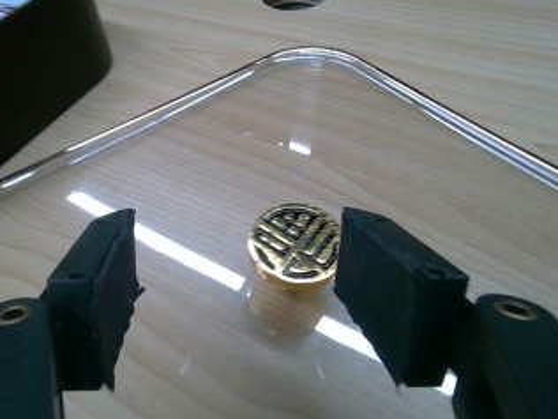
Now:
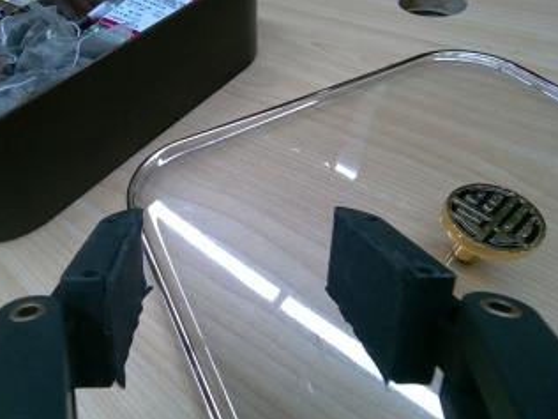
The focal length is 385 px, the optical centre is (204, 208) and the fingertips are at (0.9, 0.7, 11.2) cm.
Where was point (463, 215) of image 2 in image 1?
[265, 243]
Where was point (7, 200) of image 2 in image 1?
out of view
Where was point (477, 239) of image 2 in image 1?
[277, 270]
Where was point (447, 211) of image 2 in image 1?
[252, 239]
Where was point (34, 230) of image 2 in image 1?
out of view
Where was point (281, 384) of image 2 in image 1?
out of view
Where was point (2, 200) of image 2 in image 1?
out of view
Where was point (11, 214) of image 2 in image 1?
out of view
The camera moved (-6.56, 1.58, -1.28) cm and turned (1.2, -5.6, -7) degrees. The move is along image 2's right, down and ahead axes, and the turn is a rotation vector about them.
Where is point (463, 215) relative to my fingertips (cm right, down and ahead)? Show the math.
In image 1: (265, 243)
Lens distortion: small
Corrected for the turn = (265, 243) rotated by (-1.2, 5.6, 7) degrees = (299, 262)
Shift in x = 299 - 463 = -164 px
Pixels from centre = 299 - 204 = 95 px
Depth = (focal length * move right - pixels from centre * move ahead) / shift = (385 * (-6.56) - 95 * (-1.28)) / (-164) = (-2525.6 - (-121.6)) / (-164) = -2404 / (-164) = 14.7 cm
Right of the camera = (x - centre x) * depth / focal length = (463 - 204) * 14.7 / 385 = 9.9 cm
Down from the camera = (y - centre y) * depth / focal length = (215 - 208) * 14.7 / 385 = 0.3 cm
Offset = (right, down, depth) - fingertips = (9.9, 0.3, 14.7) - (0.9, 0.7, 11.2) = (9.0, -0.4, 3.5) cm
Between the fingers? no
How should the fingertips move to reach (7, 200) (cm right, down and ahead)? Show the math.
In image 1: out of view, so can't triangulate
Depth by eye ~ 18.1 cm
Right of the camera = (x - centre x) * depth / focal length = (7 - 204) * 18.1 / 385 = -9.3 cm
Down from the camera = (y - centre y) * depth / focal length = (200 - 208) * 18.1 / 385 = -0.4 cm
Offset = (right, down, depth) - fingertips = (-9.3, -0.4, 18.1) - (0.9, 0.7, 11.2) = (-10.2, -1.1, 6.9) cm
Between the fingers? no
